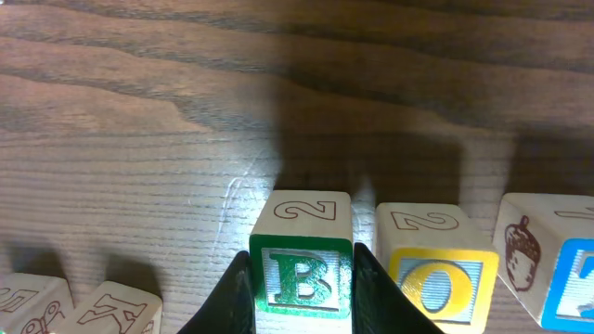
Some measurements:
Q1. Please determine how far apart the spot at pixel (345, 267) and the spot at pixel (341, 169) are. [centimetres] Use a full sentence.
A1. The estimated distance from the spot at pixel (341, 169) to the spot at pixel (345, 267) is 3.8 centimetres.

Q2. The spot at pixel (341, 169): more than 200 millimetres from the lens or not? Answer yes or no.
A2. No

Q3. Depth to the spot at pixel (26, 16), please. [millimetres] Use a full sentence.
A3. The estimated depth of the spot at pixel (26, 16) from the camera is 109 millimetres.

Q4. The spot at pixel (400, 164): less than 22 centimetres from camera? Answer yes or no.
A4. Yes

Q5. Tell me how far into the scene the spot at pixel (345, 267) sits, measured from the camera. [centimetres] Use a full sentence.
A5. From where the picture was taken, the spot at pixel (345, 267) is about 8.4 centimetres away.

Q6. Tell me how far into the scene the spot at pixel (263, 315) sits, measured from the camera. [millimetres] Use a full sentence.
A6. From where the picture was taken, the spot at pixel (263, 315) is about 135 millimetres away.

